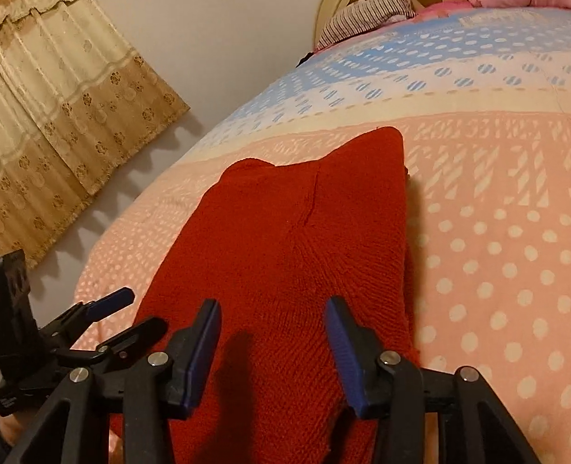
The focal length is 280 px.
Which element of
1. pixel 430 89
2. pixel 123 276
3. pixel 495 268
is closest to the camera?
pixel 495 268

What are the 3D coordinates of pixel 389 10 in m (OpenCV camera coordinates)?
(0.572, -1.170, 1.043)

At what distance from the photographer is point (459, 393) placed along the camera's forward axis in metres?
0.06

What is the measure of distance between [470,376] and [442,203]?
0.442 ft

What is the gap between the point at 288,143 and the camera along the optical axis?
0.41 meters

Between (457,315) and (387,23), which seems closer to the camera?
(457,315)

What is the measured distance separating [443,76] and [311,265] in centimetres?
37.1

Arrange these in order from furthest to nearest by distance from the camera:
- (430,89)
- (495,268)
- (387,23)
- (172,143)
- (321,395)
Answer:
(172,143) > (387,23) > (430,89) > (495,268) > (321,395)

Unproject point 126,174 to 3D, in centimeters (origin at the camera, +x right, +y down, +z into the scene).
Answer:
(-98.9, -36.5, 150.5)

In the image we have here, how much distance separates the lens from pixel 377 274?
0.13 metres

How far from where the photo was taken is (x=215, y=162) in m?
0.57

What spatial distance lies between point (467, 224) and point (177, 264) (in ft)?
0.71

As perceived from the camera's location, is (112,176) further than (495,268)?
Yes

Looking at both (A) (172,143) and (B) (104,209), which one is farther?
(A) (172,143)

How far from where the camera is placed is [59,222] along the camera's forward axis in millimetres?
1213

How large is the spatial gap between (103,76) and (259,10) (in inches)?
52.77

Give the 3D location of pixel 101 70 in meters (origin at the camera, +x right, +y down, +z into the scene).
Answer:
(-1.127, -1.019, 1.224)

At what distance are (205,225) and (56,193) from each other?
5.133 ft

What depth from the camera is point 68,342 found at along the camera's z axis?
17.9 centimetres

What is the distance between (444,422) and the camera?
0.06 meters

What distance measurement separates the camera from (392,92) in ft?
1.16

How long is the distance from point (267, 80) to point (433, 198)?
2331 millimetres

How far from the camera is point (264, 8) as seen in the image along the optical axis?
168.8 cm
